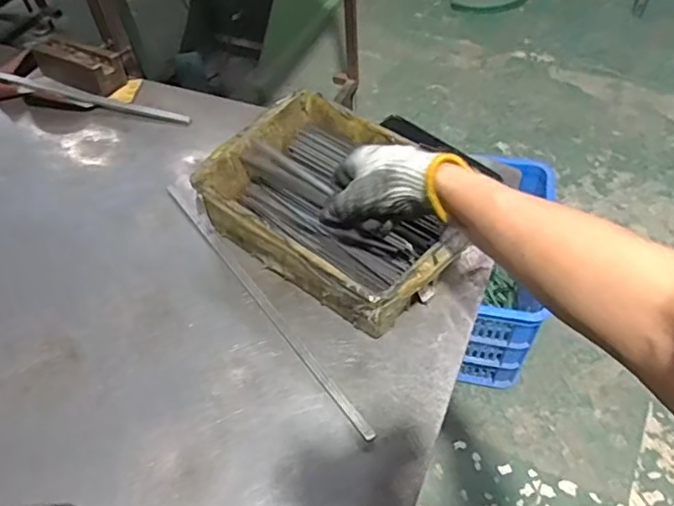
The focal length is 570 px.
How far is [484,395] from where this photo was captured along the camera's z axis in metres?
1.212

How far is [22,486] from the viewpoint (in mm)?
450

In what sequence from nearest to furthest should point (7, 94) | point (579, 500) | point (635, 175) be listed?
point (7, 94) → point (579, 500) → point (635, 175)

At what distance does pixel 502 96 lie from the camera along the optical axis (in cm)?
179.4

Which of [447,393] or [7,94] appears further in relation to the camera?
[7,94]

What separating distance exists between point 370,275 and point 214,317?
0.154 metres

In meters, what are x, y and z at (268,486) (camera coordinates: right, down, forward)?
(-0.054, 0.186, 0.454)

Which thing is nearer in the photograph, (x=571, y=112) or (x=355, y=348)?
(x=355, y=348)

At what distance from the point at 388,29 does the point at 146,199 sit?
1612 mm

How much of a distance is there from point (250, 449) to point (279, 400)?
4.6 centimetres

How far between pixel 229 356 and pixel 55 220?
0.276 m

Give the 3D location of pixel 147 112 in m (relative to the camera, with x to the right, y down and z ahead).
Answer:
(-0.244, -0.181, 0.734)

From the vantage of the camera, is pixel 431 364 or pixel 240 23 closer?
pixel 431 364

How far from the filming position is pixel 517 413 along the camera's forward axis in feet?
3.906

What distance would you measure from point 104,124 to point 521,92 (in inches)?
55.94

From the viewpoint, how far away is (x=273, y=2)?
6.046ft

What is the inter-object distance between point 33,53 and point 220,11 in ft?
4.197

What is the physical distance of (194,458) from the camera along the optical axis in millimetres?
469

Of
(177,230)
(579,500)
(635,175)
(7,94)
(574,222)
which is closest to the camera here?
(574,222)

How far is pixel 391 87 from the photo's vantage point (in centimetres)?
185.9

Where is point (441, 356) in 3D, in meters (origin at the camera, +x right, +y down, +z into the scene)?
(0.095, 0.094, 0.518)

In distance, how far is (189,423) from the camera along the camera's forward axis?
1.596 feet

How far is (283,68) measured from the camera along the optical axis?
1.918 meters
